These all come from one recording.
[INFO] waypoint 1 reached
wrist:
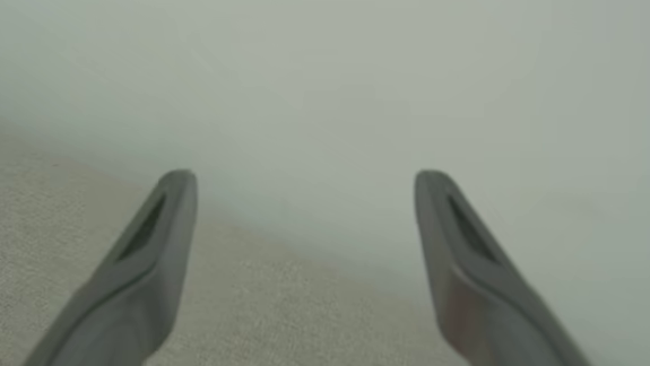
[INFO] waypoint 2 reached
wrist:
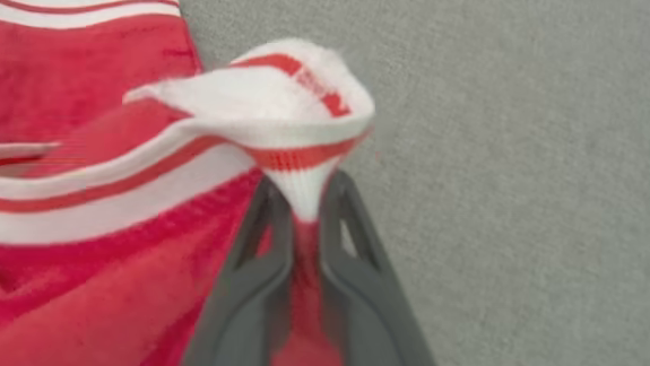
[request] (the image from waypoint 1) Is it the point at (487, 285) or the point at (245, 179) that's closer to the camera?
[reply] The point at (487, 285).
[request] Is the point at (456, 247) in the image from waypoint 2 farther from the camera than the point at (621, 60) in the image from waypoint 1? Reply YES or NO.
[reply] NO.
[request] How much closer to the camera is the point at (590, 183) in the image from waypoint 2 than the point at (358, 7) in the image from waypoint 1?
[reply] 24.5 centimeters.
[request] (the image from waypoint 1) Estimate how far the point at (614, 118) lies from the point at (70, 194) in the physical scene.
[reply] 47.9 centimeters.
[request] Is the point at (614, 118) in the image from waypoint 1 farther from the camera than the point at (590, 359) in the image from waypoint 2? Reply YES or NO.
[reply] YES.
